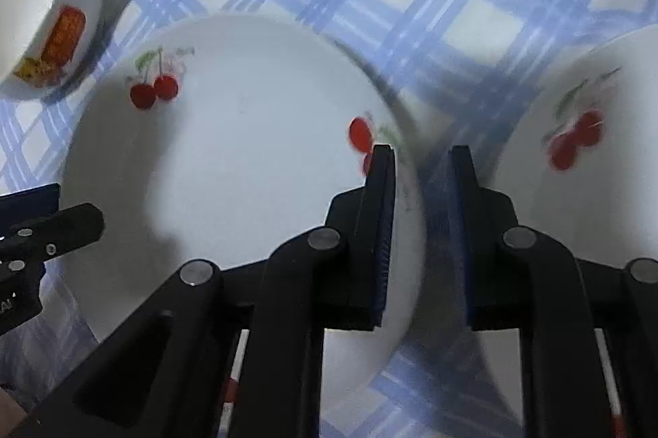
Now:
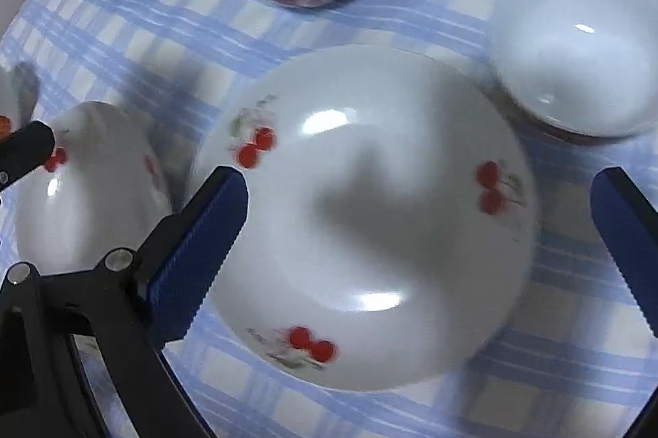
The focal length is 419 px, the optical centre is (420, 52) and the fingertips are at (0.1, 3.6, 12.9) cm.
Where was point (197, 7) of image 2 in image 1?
out of view
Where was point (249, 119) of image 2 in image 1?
[583, 97]
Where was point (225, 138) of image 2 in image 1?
[545, 122]
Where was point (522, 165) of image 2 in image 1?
out of view
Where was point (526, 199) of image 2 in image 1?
out of view
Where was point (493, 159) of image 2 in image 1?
out of view
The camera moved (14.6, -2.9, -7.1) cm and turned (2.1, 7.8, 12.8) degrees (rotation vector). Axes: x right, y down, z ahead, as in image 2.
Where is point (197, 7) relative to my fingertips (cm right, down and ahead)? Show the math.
In image 1: out of view, so can't triangulate
Depth by eye: about 29.8 cm
Right of the camera: about -17.7 cm
Down from the camera: about -3.6 cm
From the fingertips = (right, down, depth) - fingertips = (-17.7, -3.6, 29.8) - (0.1, 3.6, 12.9) = (-17.8, -7.2, 16.9) cm
Would closing now pinch that exact spot? no
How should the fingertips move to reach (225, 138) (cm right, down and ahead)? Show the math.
In image 1: (545, 122)
Lens distortion: too large to triangulate
Depth by eye: about 22.4 cm
Right of the camera: about -11.5 cm
Down from the camera: about 5.1 cm
From the fingertips = (right, down, depth) - fingertips = (-11.5, 5.1, 22.4) - (0.1, 3.6, 12.9) = (-11.6, 1.5, 9.5) cm
Would closing now pinch that exact spot? no
